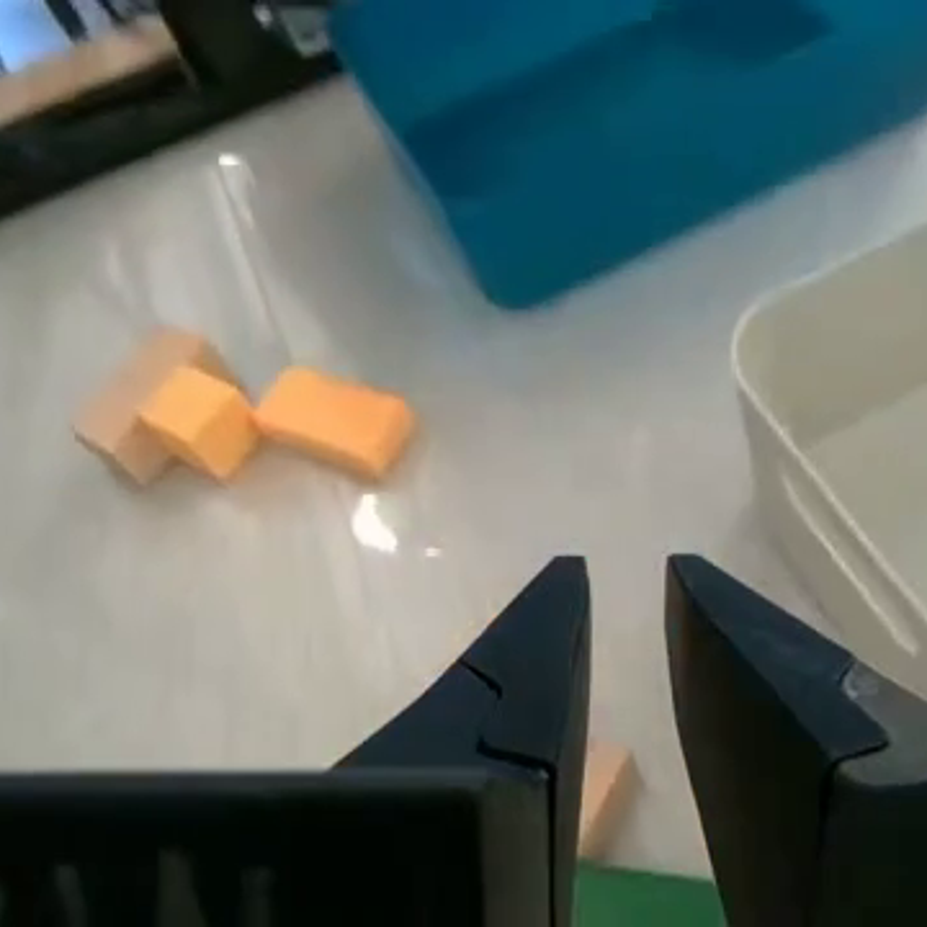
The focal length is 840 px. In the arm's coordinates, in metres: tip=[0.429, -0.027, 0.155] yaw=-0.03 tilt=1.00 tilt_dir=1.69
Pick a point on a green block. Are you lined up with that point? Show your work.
Green block: pixel (616, 887)
Spot straight below the gripper: (721, 840)
Offset right in the image ≈ -0.027 m
Offset up in the image ≈ -0.012 m
Image right, in the arm's axes = (cos(yaw), sin(yaw)) = (cos(-0.03), sin(-0.03)) = (1.000, -0.030)
Image up, in the arm's axes = (-sin(yaw), cos(yaw)) = (0.030, 1.000)
Move = offset right × image right + offset up × image up = -0.027 × (1.000, -0.030) + (-0.012) × (0.030, 1.000) = (-0.027, -0.011) m
Target = tip + move = (0.429, -0.027) + (-0.027, -0.011) = (0.402, -0.038) m
Distance to move = √((-0.027)² + (-0.011)²) = 0.029 m
Lined up (within 0.02 m)? 0.029 ≥ 0.02, so no
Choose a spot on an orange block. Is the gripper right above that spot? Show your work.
Orange block: pixel (194, 413)
Spot straight below the gripper: (721, 840)
Offset right in the image ≈ -0.180 m
Offset up in the image ≈ 0.151 m
Image right, in the arm's axes = (cos(yaw), sin(yaw)) = (cos(-0.03), sin(-0.03)) = (1.000, -0.030)
Image up, in the arm's axes = (-sin(yaw), cos(yaw)) = (0.030, 1.000)
Move = offset right × image right + offset up × image up = -0.180 × (1.000, -0.030) + 0.151 × (0.030, 1.000) = (-0.175, 0.156) m
Target = tip + move = (0.429, -0.027) + (-0.175, 0.156) = (0.254, 0.129) m
Distance to move = √((-0.175)² + 0.156²) = 0.234 m
Lined up (within 0.02 m)? 0.234 ≥ 0.02, so no
